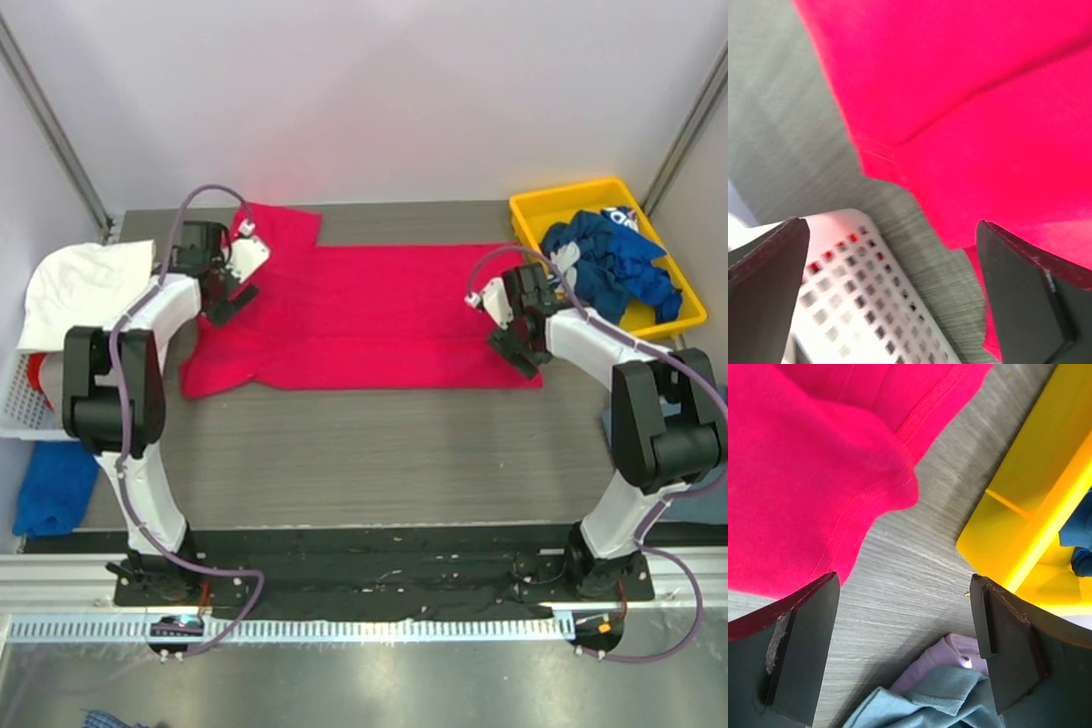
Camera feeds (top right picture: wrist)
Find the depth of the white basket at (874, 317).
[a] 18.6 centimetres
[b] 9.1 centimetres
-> [a]
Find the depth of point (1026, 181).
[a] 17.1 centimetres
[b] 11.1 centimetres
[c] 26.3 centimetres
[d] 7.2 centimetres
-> [a]
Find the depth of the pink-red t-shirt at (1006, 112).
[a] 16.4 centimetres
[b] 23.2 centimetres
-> [a]
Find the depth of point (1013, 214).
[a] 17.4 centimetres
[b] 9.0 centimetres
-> [a]
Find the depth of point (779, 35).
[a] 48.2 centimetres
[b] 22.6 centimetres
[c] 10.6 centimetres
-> [b]
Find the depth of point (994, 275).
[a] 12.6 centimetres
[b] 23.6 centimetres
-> [a]
